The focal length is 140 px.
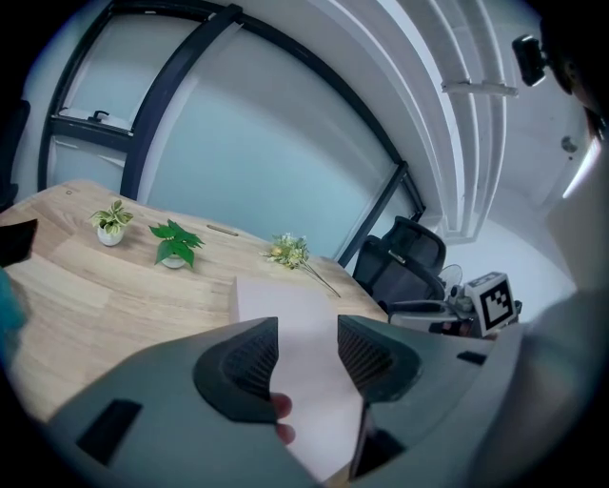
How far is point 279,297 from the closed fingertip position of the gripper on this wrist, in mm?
175

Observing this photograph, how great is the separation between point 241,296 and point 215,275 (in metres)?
0.127

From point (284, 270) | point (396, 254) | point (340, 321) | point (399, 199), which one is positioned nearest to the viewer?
point (340, 321)

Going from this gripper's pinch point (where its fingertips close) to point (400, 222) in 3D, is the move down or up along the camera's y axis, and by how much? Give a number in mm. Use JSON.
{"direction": "up", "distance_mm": 159}

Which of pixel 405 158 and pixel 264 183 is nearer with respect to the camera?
pixel 264 183

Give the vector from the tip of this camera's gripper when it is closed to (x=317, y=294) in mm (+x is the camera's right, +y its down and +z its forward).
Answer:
(19, 70, 236)

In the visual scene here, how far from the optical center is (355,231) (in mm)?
1262

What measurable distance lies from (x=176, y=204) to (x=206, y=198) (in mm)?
189

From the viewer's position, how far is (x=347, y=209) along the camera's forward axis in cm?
114.4

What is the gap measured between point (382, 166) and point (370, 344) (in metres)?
1.393

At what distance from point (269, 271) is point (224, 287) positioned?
166mm

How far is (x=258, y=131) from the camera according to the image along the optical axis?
2.123 feet

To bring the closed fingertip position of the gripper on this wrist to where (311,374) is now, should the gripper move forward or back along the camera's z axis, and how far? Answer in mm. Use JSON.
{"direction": "forward", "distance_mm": 46}

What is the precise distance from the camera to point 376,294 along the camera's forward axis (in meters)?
0.679

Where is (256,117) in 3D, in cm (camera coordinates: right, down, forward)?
(-27.1, -69.2, 60.4)

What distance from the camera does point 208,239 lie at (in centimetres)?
39.4

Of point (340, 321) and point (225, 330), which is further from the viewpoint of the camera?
point (340, 321)

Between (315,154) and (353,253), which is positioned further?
(353,253)

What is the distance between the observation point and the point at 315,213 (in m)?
1.049

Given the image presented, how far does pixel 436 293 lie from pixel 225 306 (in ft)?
2.321

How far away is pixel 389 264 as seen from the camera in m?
0.615

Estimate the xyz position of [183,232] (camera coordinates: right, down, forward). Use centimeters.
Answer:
(-25.0, -2.6, 23.8)

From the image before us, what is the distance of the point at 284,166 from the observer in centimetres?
80.5

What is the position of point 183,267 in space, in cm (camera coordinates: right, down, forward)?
(-26.9, 4.9, 25.5)

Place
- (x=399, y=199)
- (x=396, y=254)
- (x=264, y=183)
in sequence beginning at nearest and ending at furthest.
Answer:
(x=396, y=254), (x=264, y=183), (x=399, y=199)

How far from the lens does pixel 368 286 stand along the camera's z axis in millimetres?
727

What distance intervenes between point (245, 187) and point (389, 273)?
90.5cm
